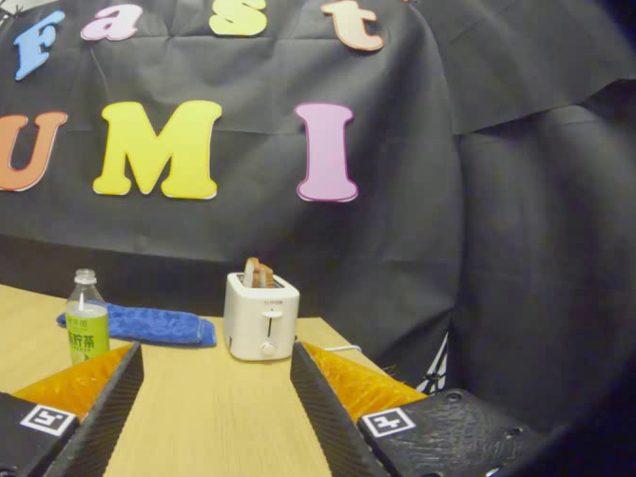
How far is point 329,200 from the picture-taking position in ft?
2.560

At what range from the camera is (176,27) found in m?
0.719

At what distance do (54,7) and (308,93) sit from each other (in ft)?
4.429

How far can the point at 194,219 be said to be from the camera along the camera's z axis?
73.2 cm

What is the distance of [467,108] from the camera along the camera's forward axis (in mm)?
700

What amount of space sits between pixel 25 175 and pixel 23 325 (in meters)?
0.593

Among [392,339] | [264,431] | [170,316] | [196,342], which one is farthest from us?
[392,339]

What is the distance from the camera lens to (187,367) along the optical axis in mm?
481

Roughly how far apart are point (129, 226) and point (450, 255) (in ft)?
2.801

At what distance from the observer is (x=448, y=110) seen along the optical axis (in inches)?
30.28

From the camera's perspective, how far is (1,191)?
59.0cm

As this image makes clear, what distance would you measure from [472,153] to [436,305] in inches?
17.32

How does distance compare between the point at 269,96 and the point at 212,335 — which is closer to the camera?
the point at 212,335

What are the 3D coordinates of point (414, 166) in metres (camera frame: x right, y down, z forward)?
(0.275, -0.207, 0.787)

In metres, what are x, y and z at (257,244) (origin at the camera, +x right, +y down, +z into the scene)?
(-0.152, 0.018, 0.762)

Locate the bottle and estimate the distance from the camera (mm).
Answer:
(86, 319), 306 mm

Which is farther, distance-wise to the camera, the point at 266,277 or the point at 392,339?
the point at 392,339

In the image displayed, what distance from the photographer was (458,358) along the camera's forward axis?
2.285ft
